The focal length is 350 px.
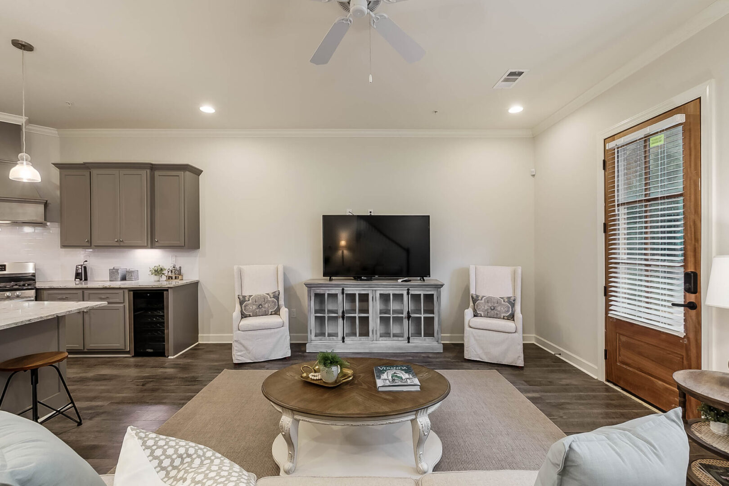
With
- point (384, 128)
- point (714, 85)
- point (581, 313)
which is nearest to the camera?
point (714, 85)

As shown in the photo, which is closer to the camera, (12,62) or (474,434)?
(474,434)

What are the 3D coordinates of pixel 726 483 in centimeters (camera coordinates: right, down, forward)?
(177, 117, 169)

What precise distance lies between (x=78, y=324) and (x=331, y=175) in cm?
366

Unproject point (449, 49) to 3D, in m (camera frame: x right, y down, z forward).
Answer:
(0.70, -1.60, 2.85)

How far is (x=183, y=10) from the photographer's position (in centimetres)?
235

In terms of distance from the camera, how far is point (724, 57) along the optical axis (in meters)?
2.28

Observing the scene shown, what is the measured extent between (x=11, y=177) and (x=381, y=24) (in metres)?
2.95

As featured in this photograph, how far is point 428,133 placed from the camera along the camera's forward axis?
4.85m

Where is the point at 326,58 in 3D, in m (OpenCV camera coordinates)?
(-0.26, -1.27, 2.38)

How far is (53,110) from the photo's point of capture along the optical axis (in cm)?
409

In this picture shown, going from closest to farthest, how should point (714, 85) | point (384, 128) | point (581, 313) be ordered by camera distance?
point (714, 85)
point (581, 313)
point (384, 128)

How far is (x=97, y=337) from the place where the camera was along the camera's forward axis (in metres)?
4.23

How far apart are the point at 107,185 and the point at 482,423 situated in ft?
16.5

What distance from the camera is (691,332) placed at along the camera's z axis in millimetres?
2490

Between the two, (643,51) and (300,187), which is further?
(300,187)

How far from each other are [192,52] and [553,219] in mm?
4275

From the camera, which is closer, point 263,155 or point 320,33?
point 320,33

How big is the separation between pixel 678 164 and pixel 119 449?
4.43 metres

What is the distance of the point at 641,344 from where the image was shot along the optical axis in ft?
9.66

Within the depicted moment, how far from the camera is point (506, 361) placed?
12.7 feet

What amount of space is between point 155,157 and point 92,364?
2727mm

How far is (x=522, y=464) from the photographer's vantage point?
2.07 meters
